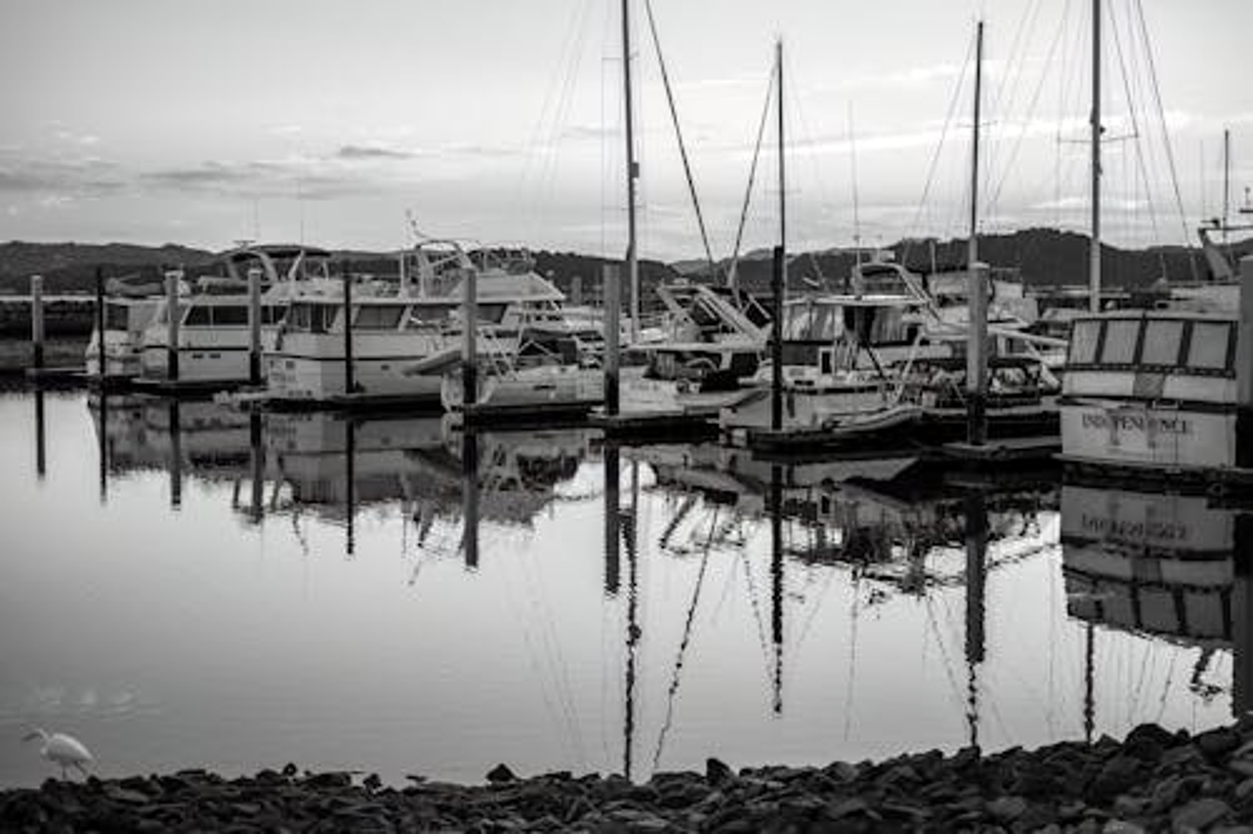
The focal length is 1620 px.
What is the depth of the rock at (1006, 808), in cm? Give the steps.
Edges: (986, 808), (1026, 808)
True size ≈ 19.8 cm
Size in the image = 1026 − 986 = 40 px
Depth = focal length × true size / size in the image = 1620 × 19.8 / 40 = 801.9 cm
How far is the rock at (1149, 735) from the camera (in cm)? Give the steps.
Edges: (1127, 733), (1176, 738)
True size ≈ 28.0 cm
Size in the image = √((1176 − 1127)² + (738 − 733)²) = 49 px
Depth = focal length × true size / size in the image = 1620 × 28.0 / 49 = 925.7 cm
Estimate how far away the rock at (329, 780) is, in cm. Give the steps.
Edges: (305, 780), (352, 778)
True size ≈ 27.3 cm
Size in the image = √((352 − 305)² + (780 − 778)²) = 47 px
Depth = focal length × true size / size in the image = 1620 × 27.3 / 47 = 941.0 cm
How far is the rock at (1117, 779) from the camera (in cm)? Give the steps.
Edges: (1093, 798), (1136, 760)
True size ≈ 29.6 cm
Size in the image = √((1136 − 1093)² + (798 − 760)²) = 57 px
Depth = focal length × true size / size in the image = 1620 × 29.6 / 57 = 841.3 cm
